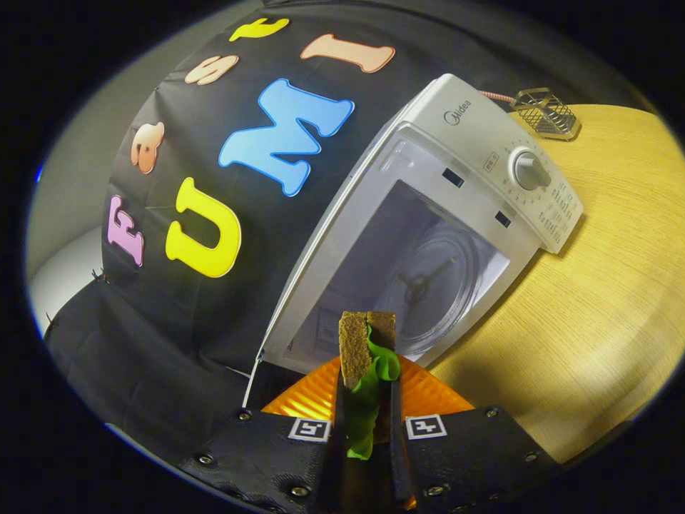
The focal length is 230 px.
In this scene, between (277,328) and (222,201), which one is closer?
(277,328)

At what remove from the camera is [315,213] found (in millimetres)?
645

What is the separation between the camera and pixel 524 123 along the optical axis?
0.30 metres

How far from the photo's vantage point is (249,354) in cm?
83.6

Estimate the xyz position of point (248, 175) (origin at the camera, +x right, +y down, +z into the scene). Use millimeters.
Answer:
(-279, -273, 608)

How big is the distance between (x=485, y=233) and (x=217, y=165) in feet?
2.39

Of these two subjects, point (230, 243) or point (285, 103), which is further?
point (230, 243)

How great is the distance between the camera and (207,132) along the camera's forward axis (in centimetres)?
55.4

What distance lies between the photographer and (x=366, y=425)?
87mm

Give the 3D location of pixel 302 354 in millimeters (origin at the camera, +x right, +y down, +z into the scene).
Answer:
(-53, 140, 270)

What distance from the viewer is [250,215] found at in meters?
0.66

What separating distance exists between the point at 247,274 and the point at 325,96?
66.6 cm

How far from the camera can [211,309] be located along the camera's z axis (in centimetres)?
77.6

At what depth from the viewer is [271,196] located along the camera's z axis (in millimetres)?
632

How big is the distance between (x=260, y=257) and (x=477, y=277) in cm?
61.8

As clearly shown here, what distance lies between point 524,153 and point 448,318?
229 mm

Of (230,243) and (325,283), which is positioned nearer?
(325,283)

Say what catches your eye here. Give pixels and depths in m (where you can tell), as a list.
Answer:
- orange ridged plate (305, 396): 0.090 m
- glass turntable (433, 285)
- wooden table (618, 285)
- microwave (433, 214)
- wire rack (547, 113)
